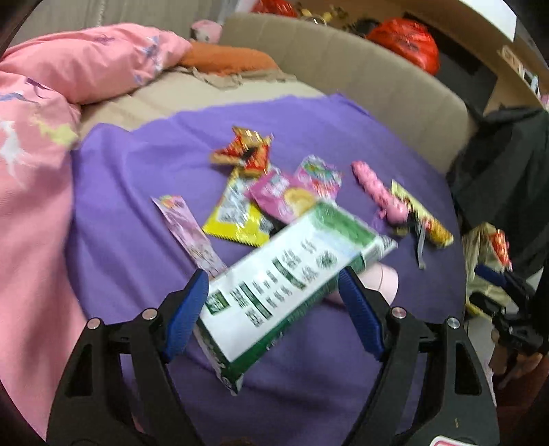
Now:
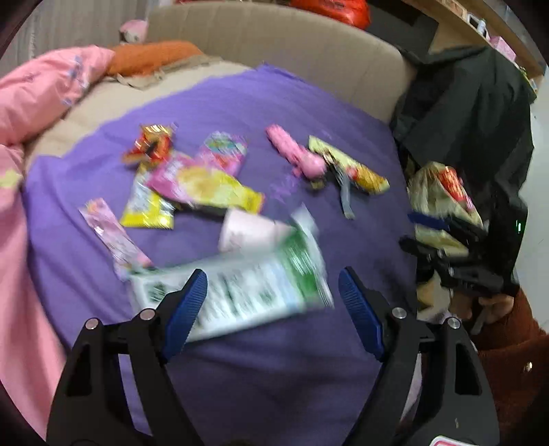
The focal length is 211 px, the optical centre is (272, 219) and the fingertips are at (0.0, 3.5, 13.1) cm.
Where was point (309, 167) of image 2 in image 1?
[395, 212]
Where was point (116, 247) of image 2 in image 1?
[203, 257]
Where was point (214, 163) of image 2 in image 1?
[312, 188]
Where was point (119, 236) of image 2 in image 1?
[205, 245]
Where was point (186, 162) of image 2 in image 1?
[289, 181]
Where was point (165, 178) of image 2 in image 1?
[271, 193]
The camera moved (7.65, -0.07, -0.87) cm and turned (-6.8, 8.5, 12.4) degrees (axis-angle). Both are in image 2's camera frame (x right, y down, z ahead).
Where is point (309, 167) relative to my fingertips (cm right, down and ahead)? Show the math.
Match in image 1: (395, 212)
Lens distortion: too large to triangulate
Depth by eye ≈ 30.4 cm
Right of the camera ≈ 5.6 cm
Down from the camera ≈ -7.8 cm
Offset = (right, down, depth) − fingertips = (5.6, -7.8, 30.4) − (0.0, 3.5, 13.1) = (5.6, -11.3, 17.3) cm
Between the fingers? no
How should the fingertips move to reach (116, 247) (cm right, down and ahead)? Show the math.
Match in image 1: (203, 257)
Lens distortion: too large to triangulate
Depth by eye ≈ 15.8 cm
Right of the camera ≈ -14.8 cm
Down from the camera ≈ 2.7 cm
Offset = (right, down, depth) − fingertips = (-14.8, 2.7, 15.8) − (0.0, 3.5, 13.1) = (-14.8, -0.8, 2.7) cm
Between the fingers? no
